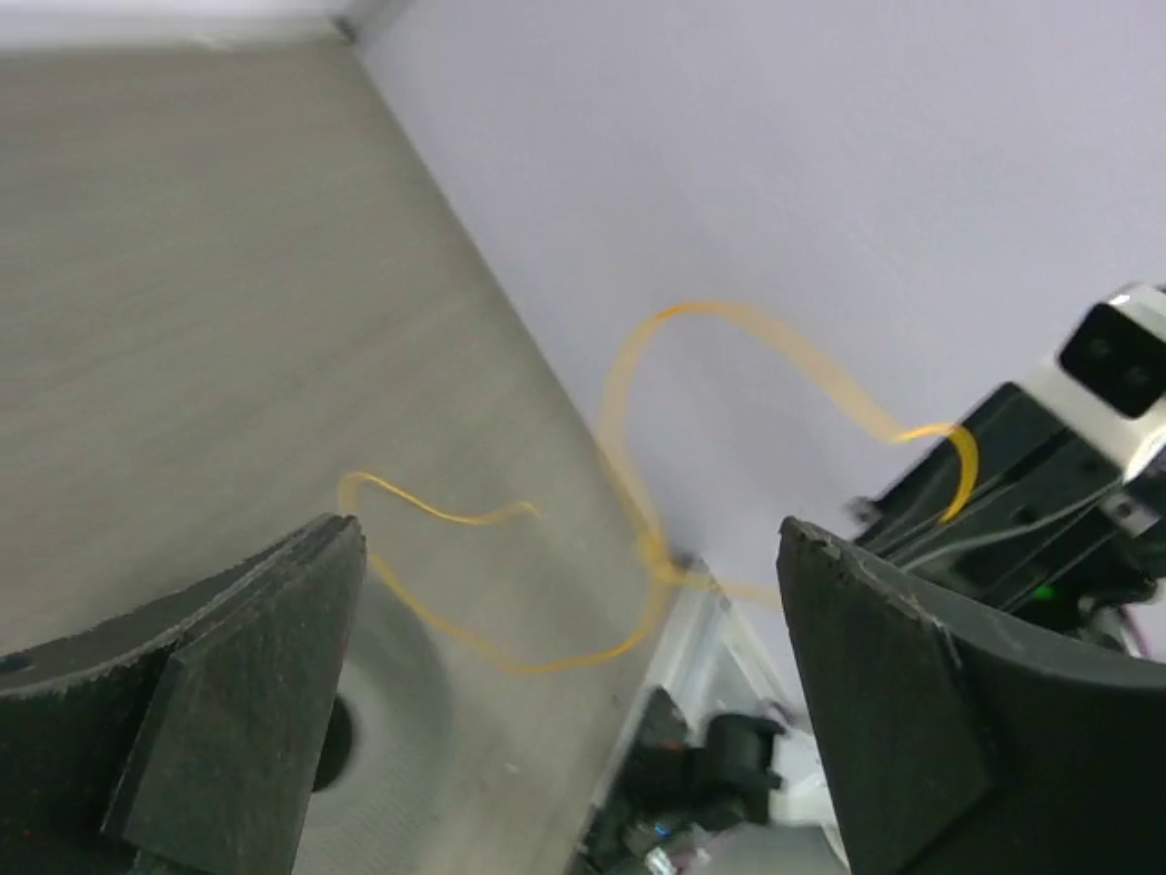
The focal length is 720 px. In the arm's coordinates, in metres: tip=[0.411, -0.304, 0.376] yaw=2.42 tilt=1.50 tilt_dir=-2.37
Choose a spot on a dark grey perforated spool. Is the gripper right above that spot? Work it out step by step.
Dark grey perforated spool: pixel (370, 824)
Where the gripper would land: (19, 747)
Offset right in the picture ≈ 0.162 m
Offset up in the picture ≈ -0.025 m
Picture right, in the arm's axes = (cos(yaw), sin(yaw)) = (cos(2.42), sin(2.42)) = (-0.751, 0.661)
Picture up, in the arm's axes = (-sin(yaw), cos(yaw)) = (-0.661, -0.751)
Move = offset right * picture right + offset up * picture up = 0.162 * (-0.751, 0.661) + (-0.025) * (-0.661, -0.751) = (-0.105, 0.126) m
New position = tip + move = (0.411, -0.304) + (-0.105, 0.126) = (0.306, -0.178) m
Distance to move = sqrt((-0.105)^2 + 0.126^2) = 0.164 m
Lined up (within 0.02 m)? 0.164 >= 0.02, so no
